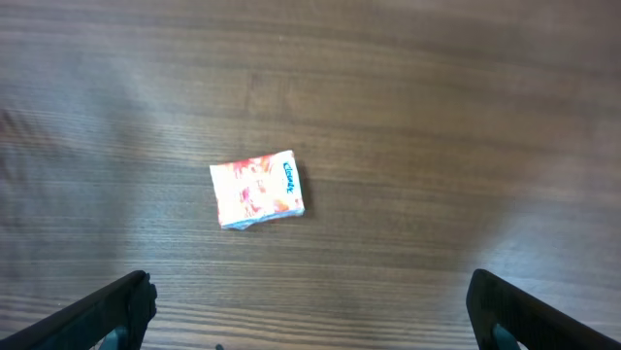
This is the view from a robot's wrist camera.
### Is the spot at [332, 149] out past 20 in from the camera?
no

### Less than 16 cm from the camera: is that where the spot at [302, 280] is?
no

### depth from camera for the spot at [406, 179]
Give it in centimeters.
About 31.2 cm from the camera.

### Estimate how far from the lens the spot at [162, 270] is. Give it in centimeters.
That's 26.8 cm.

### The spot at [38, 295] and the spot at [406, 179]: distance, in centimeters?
About 33.4 cm apart.

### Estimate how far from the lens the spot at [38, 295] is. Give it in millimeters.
Approximately 253 mm.

